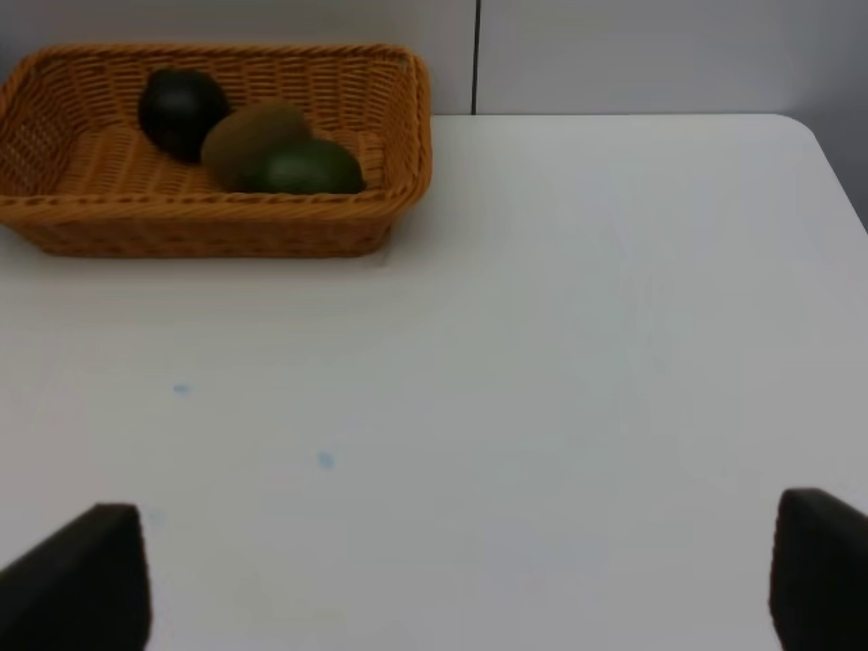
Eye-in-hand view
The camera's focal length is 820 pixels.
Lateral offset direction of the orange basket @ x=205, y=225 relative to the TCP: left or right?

left

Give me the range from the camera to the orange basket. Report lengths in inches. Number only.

20.2

